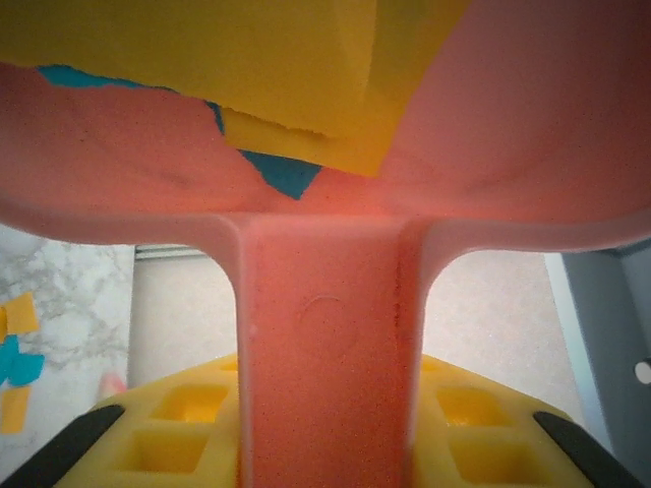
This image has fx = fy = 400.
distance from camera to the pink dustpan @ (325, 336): 0.058 m
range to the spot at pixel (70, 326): 0.601 m
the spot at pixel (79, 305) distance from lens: 0.630 m
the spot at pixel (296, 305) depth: 0.057 m
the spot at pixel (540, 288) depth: 0.894 m
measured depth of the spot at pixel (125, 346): 0.782 m
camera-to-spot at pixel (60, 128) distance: 0.078 m
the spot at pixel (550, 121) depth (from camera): 0.083 m
